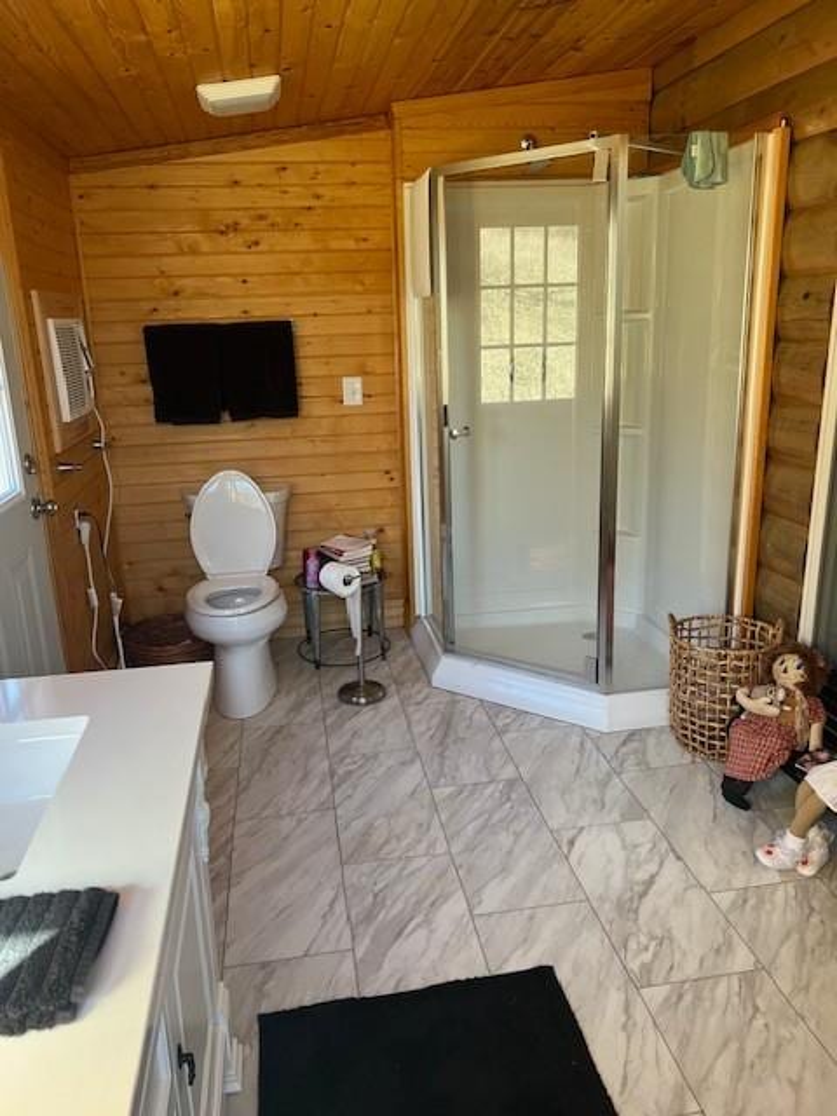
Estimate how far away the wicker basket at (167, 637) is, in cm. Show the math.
Edges: (124, 655), (211, 646)
Real span ≈ 36.4 cm
Span in pixels = √((211 - 124)² + (655 - 646)²) = 87 px
Focal length ≈ 870 px
Distance = focal length × real span / span in pixels = 870 × 36.4 / 87 = 364.0 cm
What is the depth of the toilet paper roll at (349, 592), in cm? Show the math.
Edges: (320, 569), (361, 653)
Real span ≈ 37.3 cm
Span in pixels = √((361 - 320)² + (653 - 569)²) = 93 px
Distance = focal length × real span / span in pixels = 870 × 37.3 / 93 = 348.9 cm
